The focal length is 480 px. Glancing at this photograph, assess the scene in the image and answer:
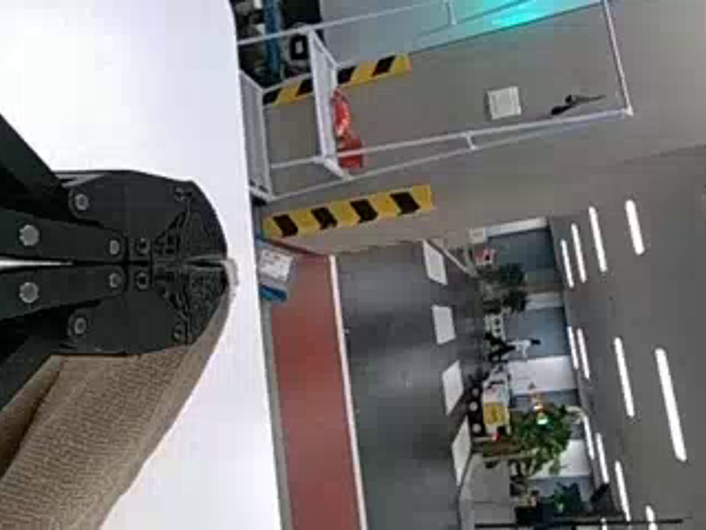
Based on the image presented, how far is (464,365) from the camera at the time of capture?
8.676m

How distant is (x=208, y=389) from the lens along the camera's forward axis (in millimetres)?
429

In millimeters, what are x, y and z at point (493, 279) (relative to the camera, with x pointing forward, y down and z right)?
(14288, 435, 4269)

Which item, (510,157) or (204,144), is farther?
(510,157)

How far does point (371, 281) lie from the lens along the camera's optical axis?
156.94 inches

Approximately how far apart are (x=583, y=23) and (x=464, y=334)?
7952 millimetres

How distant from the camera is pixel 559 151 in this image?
6.015ft

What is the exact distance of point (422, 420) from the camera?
489.0 cm

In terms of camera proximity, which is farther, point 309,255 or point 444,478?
point 444,478

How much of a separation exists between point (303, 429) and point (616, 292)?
6582 mm

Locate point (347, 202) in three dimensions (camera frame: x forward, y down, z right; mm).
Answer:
(2112, -277, -21)

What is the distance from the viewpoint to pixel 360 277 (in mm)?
3697

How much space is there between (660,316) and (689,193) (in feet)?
6.289

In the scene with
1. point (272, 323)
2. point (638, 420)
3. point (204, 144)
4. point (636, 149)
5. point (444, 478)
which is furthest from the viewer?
point (638, 420)

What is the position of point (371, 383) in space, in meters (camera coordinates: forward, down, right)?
(3.564, 0.879, 0.145)

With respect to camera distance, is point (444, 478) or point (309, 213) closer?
point (309, 213)

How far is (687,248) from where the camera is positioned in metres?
4.157

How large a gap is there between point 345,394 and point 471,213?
144.2 cm

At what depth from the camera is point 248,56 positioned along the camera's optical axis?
236.6cm

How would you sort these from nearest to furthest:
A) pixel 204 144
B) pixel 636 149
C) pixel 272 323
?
pixel 204 144 < pixel 636 149 < pixel 272 323

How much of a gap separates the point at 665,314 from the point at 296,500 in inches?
187.87

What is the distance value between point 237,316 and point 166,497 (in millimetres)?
173

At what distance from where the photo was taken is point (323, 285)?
296.9 centimetres
